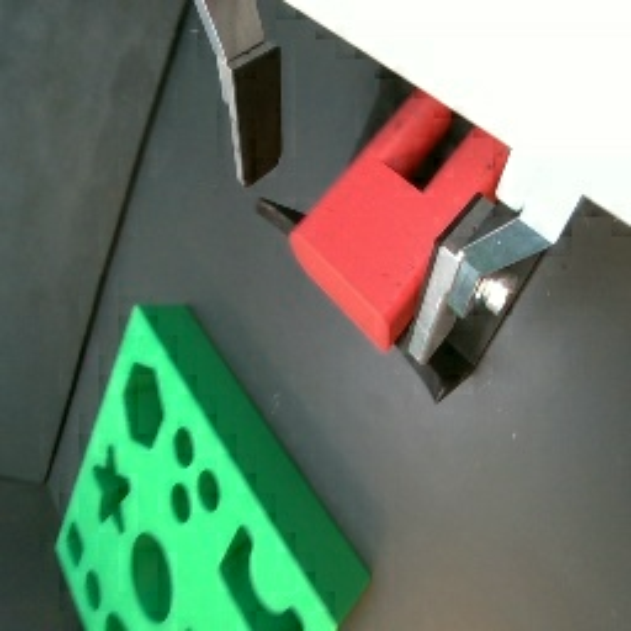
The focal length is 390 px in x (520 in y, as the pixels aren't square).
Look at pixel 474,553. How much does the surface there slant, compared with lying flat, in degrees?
0

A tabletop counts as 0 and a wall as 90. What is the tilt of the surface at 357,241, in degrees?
34

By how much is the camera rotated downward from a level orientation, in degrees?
59

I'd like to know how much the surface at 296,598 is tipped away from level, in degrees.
1

